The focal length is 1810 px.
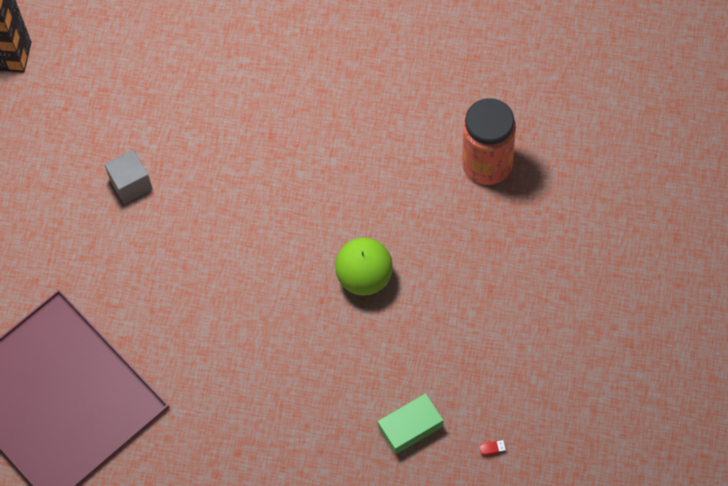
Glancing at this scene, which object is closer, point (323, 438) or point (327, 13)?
point (323, 438)

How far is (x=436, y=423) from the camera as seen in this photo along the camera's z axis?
94.90 inches

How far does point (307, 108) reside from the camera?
265.4 centimetres

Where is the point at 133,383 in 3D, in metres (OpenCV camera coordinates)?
(-0.315, 0.191, 2.475)

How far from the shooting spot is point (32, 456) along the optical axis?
2.43 m

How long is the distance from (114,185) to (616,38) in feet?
2.53

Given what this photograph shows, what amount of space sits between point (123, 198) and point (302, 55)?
1.147 feet

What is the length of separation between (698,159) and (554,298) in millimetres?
303

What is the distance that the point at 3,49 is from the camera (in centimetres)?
264.2

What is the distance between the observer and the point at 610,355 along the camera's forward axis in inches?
97.22

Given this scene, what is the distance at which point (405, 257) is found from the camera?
2545 mm

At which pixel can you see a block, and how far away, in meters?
(410, 424), 2.411 meters

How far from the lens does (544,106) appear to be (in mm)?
2641

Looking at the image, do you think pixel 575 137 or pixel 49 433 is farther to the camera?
pixel 575 137

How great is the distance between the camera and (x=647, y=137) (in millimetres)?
2613

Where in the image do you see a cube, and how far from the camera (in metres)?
(128, 176), 2.563 metres

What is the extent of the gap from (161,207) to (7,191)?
22.5 centimetres

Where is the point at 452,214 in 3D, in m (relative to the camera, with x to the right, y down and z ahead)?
(0.125, -0.040, 2.571)
